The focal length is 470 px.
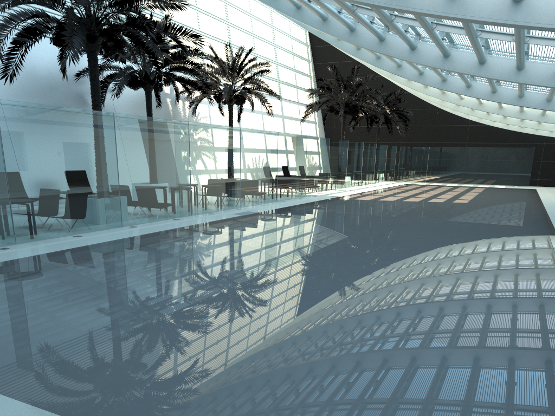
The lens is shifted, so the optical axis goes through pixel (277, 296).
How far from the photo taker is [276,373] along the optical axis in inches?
159

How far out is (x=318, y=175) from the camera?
22.5 m

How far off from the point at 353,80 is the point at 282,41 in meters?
10.3

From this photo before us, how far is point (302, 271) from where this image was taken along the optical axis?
7.69 meters

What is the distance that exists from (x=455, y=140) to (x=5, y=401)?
37906 millimetres

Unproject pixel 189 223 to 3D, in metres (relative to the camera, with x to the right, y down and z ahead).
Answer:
(-2.38, -1.96, 12.75)

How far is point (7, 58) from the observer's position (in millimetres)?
11291

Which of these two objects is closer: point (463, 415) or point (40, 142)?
point (463, 415)

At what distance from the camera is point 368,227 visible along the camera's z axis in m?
12.6

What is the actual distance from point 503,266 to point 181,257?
5.73 meters

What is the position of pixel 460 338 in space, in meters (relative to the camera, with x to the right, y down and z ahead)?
(1.90, 0.44, 4.92)

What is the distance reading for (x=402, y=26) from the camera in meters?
11.9

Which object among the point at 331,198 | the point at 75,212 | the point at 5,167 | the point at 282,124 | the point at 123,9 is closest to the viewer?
the point at 5,167

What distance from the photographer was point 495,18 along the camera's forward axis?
720 cm

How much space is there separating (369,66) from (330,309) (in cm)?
2350

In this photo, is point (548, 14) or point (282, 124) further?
point (282, 124)

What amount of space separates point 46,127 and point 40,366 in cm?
714

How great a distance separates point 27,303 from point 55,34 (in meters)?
8.25

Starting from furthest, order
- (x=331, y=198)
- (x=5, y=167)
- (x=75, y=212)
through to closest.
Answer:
(x=331, y=198), (x=75, y=212), (x=5, y=167)

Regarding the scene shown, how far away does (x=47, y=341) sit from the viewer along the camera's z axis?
15.2 feet

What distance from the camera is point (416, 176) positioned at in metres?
36.4

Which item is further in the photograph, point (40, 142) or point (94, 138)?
point (94, 138)

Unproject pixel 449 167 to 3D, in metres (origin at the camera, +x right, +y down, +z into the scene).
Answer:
(12.78, -9.60, 35.20)
